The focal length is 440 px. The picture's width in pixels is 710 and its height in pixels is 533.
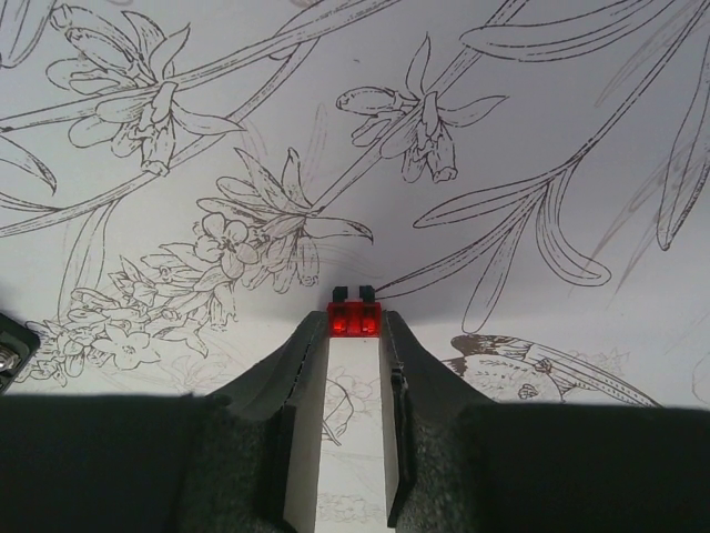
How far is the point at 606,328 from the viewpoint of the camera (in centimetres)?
15.7

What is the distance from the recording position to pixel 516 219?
13.8 cm

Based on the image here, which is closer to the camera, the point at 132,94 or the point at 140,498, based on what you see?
the point at 140,498

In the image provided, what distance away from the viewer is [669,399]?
0.564 ft

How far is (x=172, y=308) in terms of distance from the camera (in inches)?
5.88

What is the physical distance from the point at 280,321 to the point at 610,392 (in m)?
0.131

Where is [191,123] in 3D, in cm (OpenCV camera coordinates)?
(-4.8, -4.1, 12.4)

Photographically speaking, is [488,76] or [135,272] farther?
[135,272]

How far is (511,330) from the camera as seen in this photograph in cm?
15.6

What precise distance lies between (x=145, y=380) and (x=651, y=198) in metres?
0.186

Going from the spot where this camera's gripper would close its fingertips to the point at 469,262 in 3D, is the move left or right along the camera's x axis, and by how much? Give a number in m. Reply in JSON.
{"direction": "right", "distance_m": 0.042}

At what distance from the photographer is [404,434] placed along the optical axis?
0.064m

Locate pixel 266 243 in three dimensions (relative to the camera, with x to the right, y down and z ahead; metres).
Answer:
(-0.029, -0.008, 0.140)

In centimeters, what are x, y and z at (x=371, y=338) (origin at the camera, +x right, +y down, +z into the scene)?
(0.4, 2.5, 15.6)

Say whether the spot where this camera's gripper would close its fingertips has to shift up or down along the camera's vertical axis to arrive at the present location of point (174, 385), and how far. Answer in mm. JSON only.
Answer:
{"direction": "down", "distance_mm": 26}

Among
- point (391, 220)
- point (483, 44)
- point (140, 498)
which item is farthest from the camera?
point (391, 220)

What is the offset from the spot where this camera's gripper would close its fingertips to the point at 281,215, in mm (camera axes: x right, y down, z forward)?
(-18, -34, -13)

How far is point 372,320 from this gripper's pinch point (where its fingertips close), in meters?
0.010

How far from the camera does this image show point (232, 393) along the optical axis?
0.257 feet

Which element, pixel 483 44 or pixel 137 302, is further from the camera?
pixel 137 302

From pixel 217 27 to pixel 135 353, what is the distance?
11.3 cm

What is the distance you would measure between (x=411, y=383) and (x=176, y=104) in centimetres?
9.9

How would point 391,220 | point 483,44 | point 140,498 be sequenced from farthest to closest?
point 391,220, point 483,44, point 140,498

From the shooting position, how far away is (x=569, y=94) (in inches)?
4.81

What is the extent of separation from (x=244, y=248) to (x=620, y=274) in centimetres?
12.6

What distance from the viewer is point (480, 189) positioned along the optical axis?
13.4 centimetres
